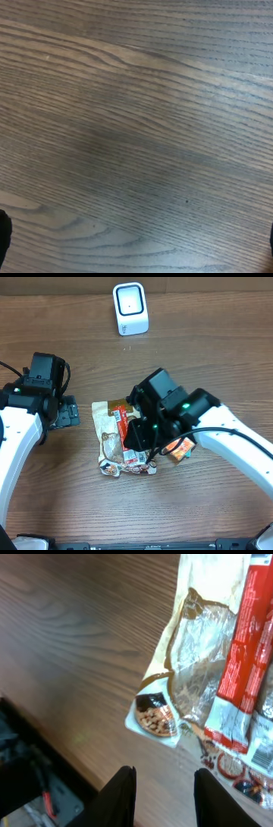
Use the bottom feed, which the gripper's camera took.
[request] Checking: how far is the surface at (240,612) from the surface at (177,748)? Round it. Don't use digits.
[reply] Fourteen centimetres.
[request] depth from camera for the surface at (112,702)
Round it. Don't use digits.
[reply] Twenty-eight centimetres.
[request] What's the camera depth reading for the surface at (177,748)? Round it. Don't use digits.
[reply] Twenty-four centimetres.
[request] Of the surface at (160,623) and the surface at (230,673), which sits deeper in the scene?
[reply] The surface at (160,623).
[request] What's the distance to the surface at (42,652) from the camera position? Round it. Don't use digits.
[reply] Thirty-five centimetres.
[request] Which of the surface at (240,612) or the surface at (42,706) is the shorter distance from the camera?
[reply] The surface at (240,612).
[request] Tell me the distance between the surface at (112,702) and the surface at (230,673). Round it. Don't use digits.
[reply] Sixteen centimetres.
